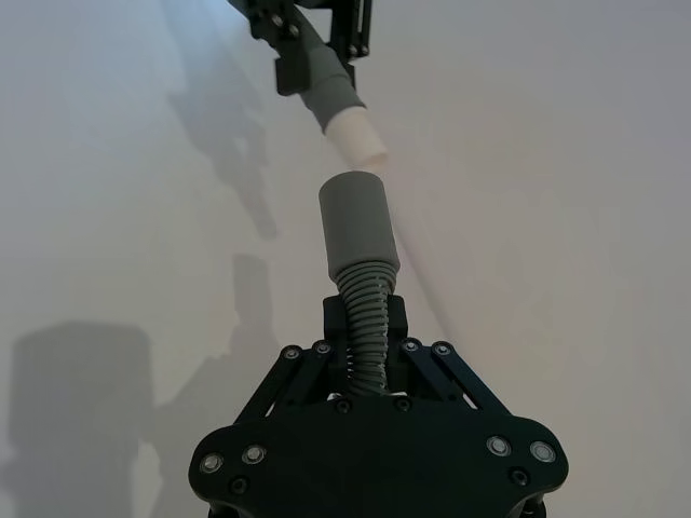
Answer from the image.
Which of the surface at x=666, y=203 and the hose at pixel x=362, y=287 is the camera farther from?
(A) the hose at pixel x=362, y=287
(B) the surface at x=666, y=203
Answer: (B)
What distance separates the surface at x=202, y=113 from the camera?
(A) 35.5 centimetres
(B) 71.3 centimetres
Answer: (A)
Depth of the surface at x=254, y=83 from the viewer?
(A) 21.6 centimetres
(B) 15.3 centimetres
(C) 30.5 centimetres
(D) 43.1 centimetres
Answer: (D)
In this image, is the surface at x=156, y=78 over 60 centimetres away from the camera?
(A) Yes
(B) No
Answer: (B)
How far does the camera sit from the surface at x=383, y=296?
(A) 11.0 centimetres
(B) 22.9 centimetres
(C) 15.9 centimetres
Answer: (C)
